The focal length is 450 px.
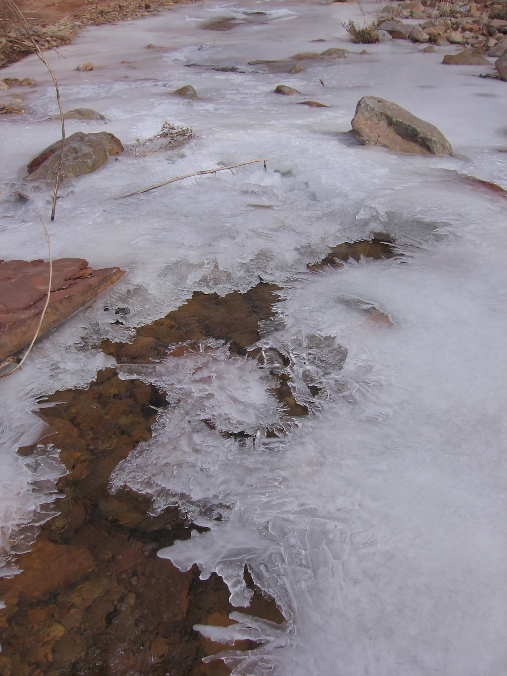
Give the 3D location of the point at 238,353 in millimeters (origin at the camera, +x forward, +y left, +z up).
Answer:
(1787, 59, -62)

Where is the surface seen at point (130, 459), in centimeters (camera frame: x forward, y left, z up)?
(141, 38, -38)

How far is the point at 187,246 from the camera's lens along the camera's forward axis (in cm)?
230

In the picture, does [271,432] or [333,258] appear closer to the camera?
[271,432]

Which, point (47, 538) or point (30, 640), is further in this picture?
point (47, 538)

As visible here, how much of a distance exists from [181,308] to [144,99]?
3.44 meters

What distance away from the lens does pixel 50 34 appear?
6.60 m

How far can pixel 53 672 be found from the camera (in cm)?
98

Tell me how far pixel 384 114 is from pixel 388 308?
213 centimetres

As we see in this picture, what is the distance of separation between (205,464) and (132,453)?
239 millimetres

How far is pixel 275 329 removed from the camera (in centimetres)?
189

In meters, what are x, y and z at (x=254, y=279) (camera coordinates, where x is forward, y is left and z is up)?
(2.20, -0.01, 0.28)

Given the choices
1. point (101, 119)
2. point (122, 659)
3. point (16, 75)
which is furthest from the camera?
point (16, 75)

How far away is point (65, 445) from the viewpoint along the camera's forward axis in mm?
1445

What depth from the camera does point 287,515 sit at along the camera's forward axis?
1238 mm

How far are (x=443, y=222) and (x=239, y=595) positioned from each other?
7.09 feet

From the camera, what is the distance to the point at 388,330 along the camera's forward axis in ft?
6.00

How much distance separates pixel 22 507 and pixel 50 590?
257 millimetres

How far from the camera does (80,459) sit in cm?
141

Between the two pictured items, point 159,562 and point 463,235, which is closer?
point 159,562

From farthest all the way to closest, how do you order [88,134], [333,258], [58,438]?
[88,134] → [333,258] → [58,438]

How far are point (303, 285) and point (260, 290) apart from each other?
21 centimetres

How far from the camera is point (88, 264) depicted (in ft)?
7.06
